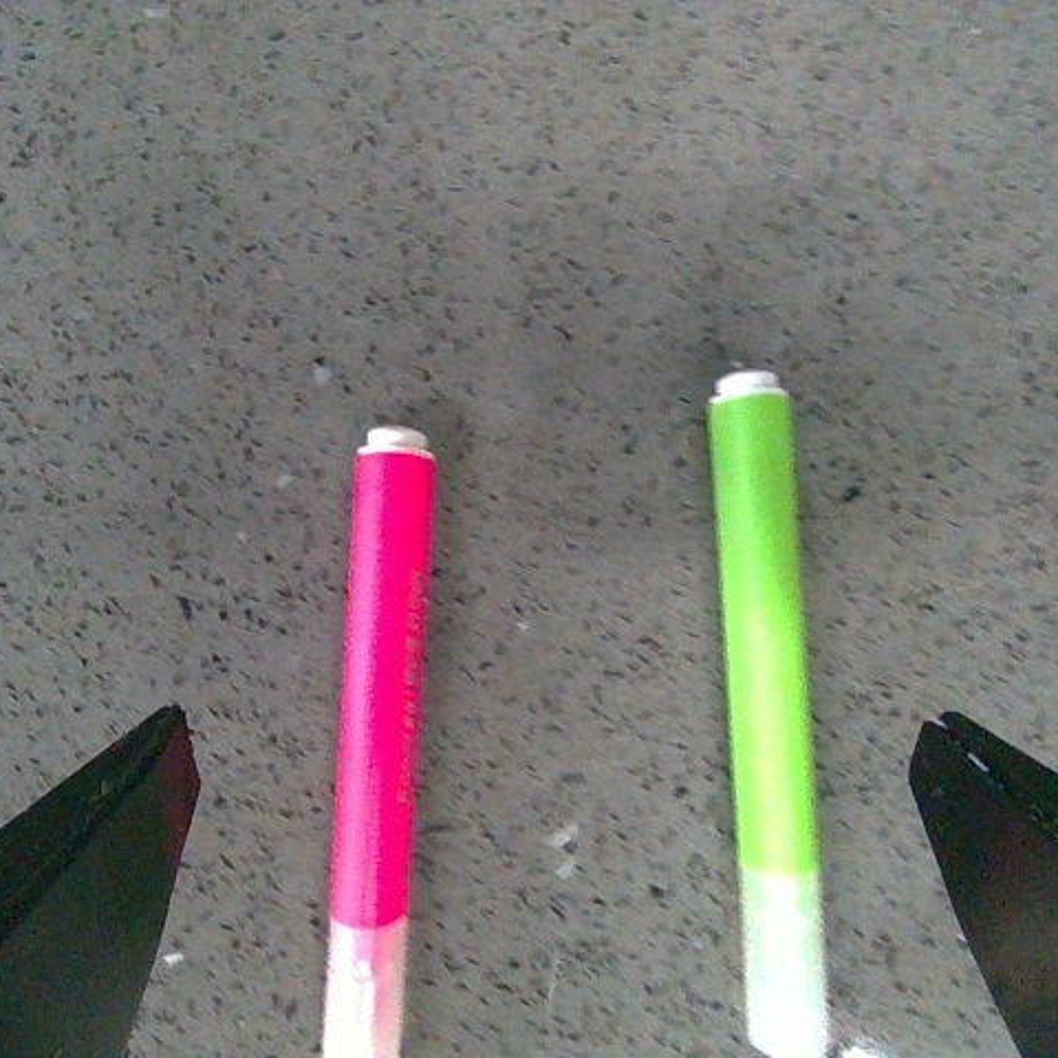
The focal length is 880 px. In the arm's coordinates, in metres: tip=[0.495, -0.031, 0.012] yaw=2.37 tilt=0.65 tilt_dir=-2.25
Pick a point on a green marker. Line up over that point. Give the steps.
Green marker: at (752, 417)
Where the gripper would land: (530, 700)
Offset right in the image ≈ 0.042 m
Offset up in the image ≈ 0.055 m
Image right, in the arm's axes = (cos(yaw), sin(yaw)) = (cos(2.37), sin(2.37)) = (-0.717, 0.697)
Image up, in the arm's axes = (-sin(yaw), cos(yaw)) = (-0.697, -0.717)
Move = offset right × image right + offset up × image up = 0.042 × (-0.717, 0.697) + 0.055 × (-0.697, -0.717) = (-0.068, -0.010) m
New position = tip + move = (0.495, -0.031) + (-0.068, -0.010) = (0.427, -0.041) m
Distance to move = √((-0.068)² + (-0.010)²) = 0.069 m
Lined up before moving (within 0.02 m)? 0.069 ≥ 0.02, so no
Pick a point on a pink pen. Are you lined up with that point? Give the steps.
Pink pen: at (393, 483)
Where the gripper would land: (530, 700)
Offset right in the image ≈ -0.026 m
Offset up in the image ≈ 0.041 m
Image right, in the arm's axes = (cos(yaw), sin(yaw)) = (cos(2.37), sin(2.37)) = (-0.717, 0.697)
Image up, in the arm's axes = (-sin(yaw), cos(yaw)) = (-0.697, -0.717)
Move = offset right × image right + offset up × image up = -0.026 × (-0.717, 0.697) + 0.041 × (-0.697, -0.717) = (-0.010, -0.048) m
New position = tip + move = (0.495, -0.031) + (-0.010, -0.048) = (0.485, -0.079) m
Distance to move = √((-0.010)² + (-0.048)²) = 0.049 m
Lined up (within 0.02 m)? 0.049 ≥ 0.02, so no
